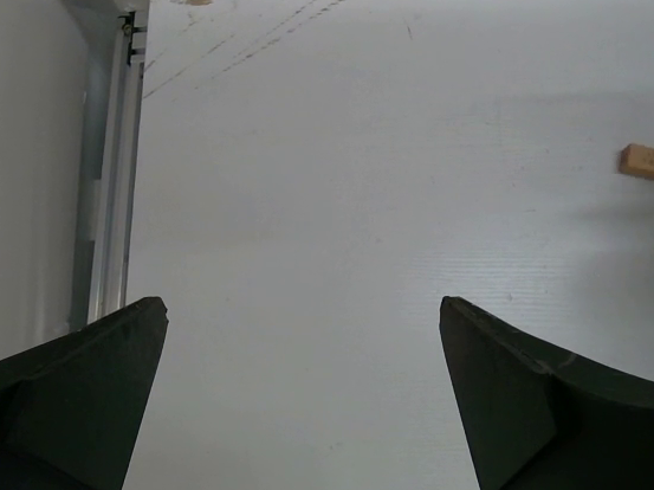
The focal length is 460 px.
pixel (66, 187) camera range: 20.1 inches
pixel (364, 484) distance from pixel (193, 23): 19.9 inches
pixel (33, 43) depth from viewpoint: 18.4 inches
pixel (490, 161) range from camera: 18.2 inches
